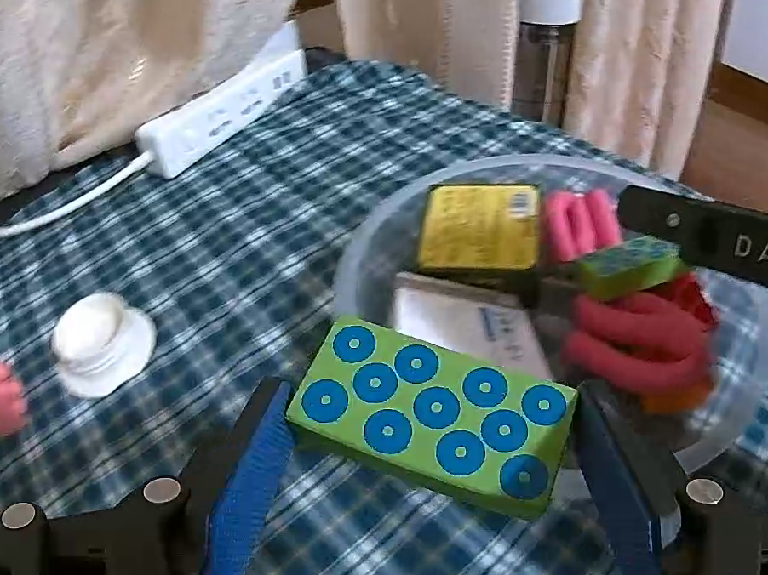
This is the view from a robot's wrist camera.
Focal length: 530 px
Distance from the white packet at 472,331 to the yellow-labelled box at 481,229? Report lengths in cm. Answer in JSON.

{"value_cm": 7.0}

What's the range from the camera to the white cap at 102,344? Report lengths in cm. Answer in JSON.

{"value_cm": 23.5}

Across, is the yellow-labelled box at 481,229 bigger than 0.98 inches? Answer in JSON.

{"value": true}

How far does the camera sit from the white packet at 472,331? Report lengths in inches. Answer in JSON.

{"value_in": 8.5}

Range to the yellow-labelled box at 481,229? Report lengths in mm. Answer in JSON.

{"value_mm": 270}

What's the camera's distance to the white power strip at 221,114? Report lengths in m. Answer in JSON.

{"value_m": 0.414}

